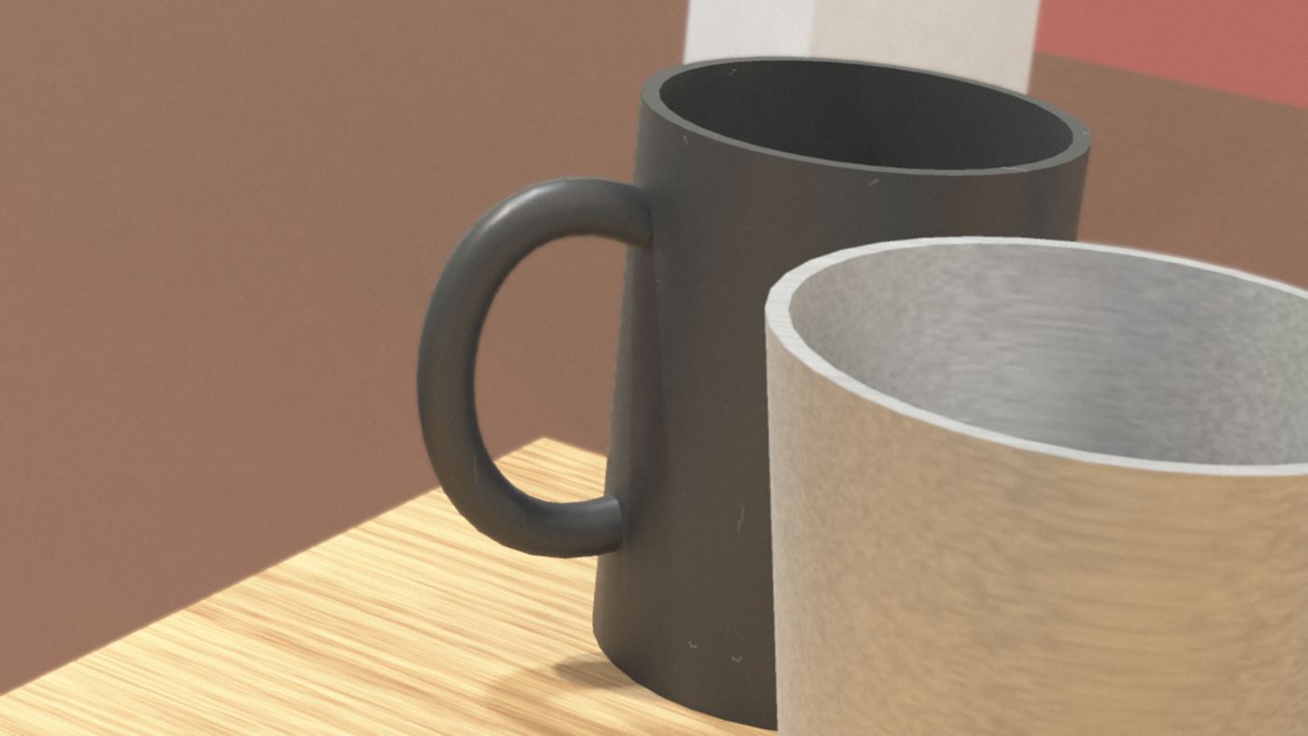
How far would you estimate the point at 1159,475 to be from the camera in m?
0.308

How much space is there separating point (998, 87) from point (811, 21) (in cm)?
218.0

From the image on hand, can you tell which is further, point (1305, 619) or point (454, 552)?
point (454, 552)

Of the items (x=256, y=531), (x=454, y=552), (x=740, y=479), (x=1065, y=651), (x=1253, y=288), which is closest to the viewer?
(x=1065, y=651)

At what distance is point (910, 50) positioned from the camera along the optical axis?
285.8cm

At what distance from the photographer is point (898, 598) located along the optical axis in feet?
1.076

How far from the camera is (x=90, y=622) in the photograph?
243.5 centimetres

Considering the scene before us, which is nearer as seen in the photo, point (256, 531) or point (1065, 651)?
point (1065, 651)

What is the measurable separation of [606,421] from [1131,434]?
8.675 feet

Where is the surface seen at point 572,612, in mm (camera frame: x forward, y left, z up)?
(493, 15, -45)

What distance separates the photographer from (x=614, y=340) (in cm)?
329.8

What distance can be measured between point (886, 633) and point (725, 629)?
4.84 inches

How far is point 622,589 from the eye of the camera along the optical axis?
0.468 meters

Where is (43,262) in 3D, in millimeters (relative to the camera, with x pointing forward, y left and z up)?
(3375, 765, 132)

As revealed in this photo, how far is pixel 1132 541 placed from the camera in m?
0.312

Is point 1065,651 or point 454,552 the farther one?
point 454,552

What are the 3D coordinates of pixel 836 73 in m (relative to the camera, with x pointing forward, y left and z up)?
(0.492, -0.033, 0.054)

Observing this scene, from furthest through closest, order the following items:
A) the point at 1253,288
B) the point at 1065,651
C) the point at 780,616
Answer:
the point at 1253,288 → the point at 780,616 → the point at 1065,651

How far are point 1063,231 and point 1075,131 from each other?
2.3cm

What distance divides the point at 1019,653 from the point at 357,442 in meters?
2.610

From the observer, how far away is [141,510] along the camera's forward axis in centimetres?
268.2

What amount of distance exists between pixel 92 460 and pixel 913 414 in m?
2.548

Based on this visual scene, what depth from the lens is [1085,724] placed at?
1.064 ft
